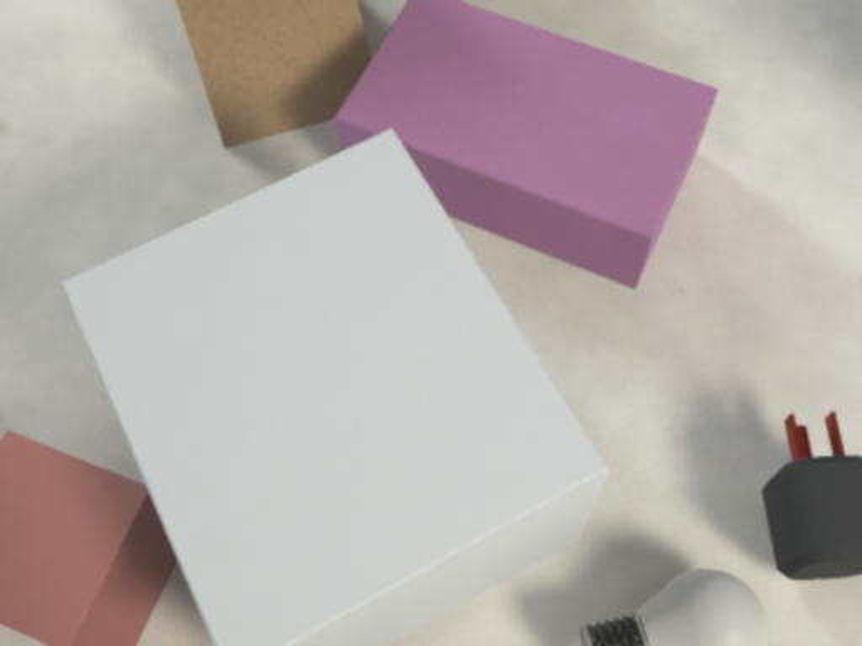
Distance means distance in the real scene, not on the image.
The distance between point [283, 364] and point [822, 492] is 15.9 centimetres.
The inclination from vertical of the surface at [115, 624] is 0°.
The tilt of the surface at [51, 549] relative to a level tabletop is 0°.
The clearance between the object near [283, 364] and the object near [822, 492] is 5.8 centimetres.
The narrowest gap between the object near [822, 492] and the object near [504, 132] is 6.9 centimetres.
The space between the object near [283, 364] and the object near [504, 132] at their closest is 2.1 centimetres.
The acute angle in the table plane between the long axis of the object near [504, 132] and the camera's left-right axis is 26°.
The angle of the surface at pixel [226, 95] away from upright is 36°.
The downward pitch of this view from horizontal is 65°.
